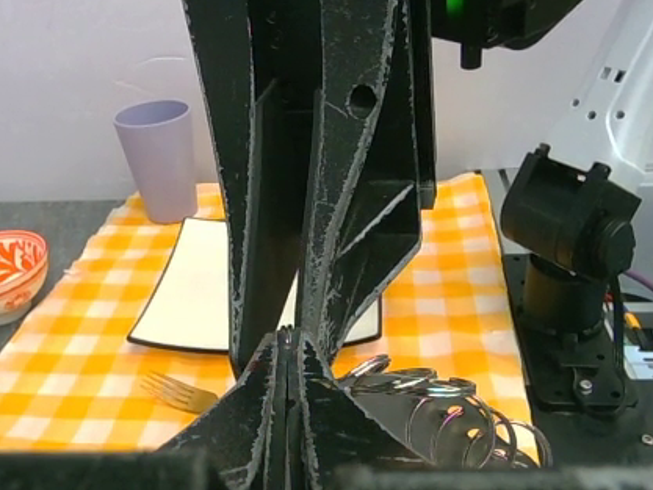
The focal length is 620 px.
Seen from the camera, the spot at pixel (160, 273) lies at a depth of 0.624 m.
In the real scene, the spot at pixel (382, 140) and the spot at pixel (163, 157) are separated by 0.526 m, point to point.
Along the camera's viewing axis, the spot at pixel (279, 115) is 0.198 m out.
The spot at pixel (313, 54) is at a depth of 0.191 m.
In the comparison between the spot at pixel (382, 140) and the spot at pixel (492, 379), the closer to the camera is the spot at pixel (382, 140).
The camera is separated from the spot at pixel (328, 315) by 0.172 m.
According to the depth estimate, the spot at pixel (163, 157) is 0.676 m from the camera.
